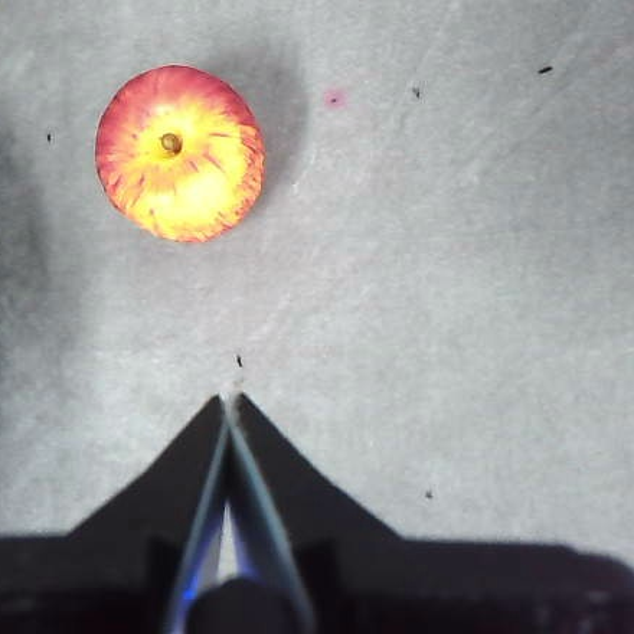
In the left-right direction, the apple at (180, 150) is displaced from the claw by 2.1 centimeters left.
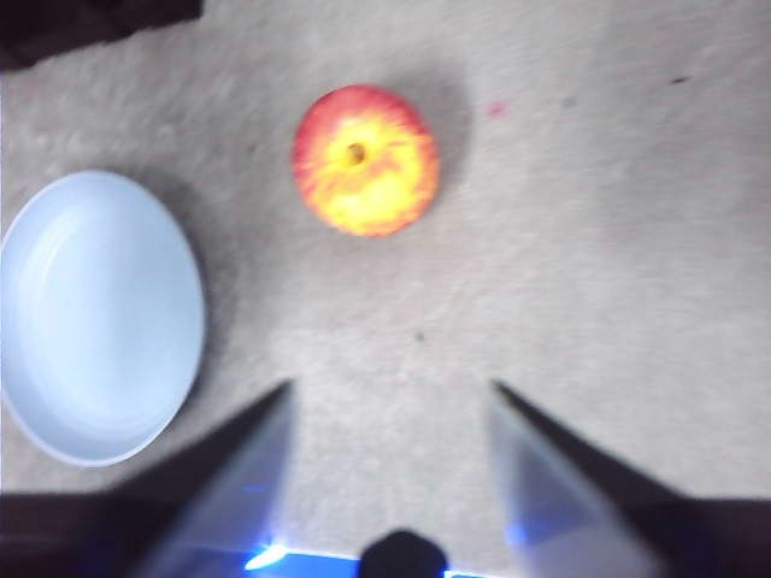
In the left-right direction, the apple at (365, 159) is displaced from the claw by 1.4 centimeters left.
